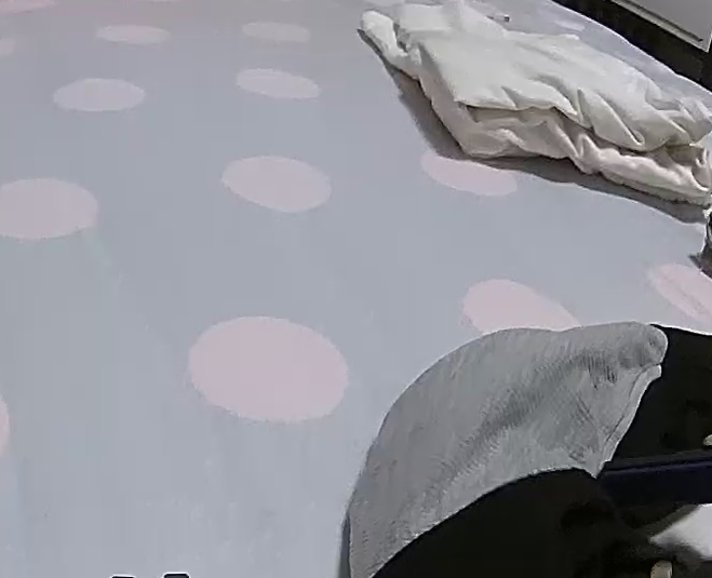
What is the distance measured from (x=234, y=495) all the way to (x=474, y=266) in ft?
0.750

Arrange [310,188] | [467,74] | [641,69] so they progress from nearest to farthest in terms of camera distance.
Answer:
[310,188], [467,74], [641,69]

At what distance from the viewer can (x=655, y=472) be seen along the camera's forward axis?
0.266 metres

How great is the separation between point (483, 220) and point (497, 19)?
612mm

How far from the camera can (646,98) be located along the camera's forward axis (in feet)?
1.999

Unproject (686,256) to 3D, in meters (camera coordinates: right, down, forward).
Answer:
(0.235, -0.029, 0.535)

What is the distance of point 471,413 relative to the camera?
273 millimetres

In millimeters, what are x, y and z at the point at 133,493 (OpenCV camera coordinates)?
(-79, 73, 273)

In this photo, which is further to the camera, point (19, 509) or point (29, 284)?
point (29, 284)

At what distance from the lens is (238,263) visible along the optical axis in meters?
0.417

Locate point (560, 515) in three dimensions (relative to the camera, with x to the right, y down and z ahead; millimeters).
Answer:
(61, 63, 223)

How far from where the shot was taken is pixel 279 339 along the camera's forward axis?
367 millimetres

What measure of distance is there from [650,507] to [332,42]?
61.4 centimetres

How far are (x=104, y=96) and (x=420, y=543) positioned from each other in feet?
1.524

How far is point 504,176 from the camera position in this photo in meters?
0.576

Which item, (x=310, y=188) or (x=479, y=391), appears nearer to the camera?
(x=479, y=391)

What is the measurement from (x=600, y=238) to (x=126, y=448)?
0.358 metres

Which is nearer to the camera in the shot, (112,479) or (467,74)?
(112,479)

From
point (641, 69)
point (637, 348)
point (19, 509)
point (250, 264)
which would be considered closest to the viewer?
point (19, 509)

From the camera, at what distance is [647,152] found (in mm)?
589

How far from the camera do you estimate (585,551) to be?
21.7 cm

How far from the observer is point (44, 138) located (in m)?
0.510

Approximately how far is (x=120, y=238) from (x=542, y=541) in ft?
0.941
